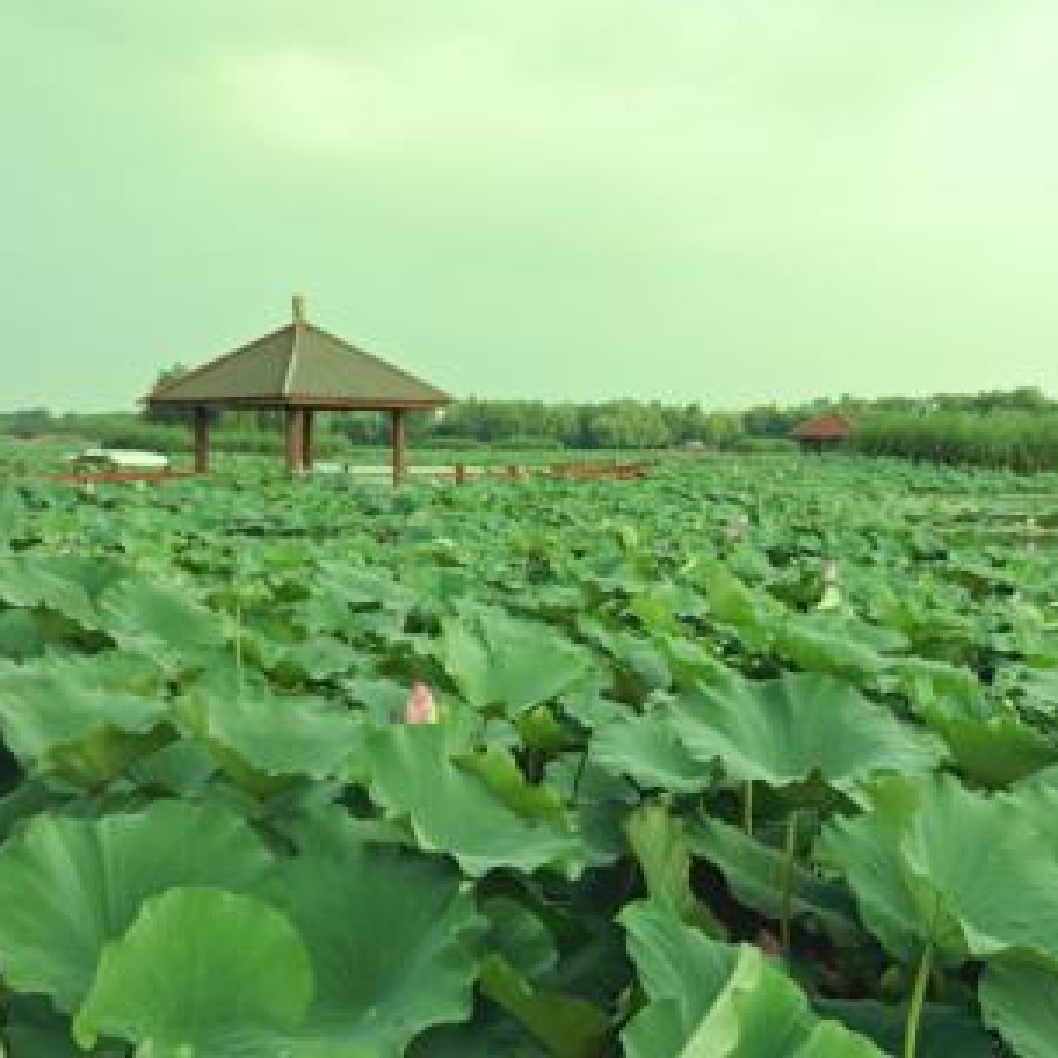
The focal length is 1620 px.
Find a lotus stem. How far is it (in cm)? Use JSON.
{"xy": [788, 882], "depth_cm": 206.2}
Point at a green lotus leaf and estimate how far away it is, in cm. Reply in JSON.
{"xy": [1024, 875], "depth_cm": 202.2}
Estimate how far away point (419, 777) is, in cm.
204.7
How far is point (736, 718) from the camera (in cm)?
213.9
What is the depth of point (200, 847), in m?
2.00
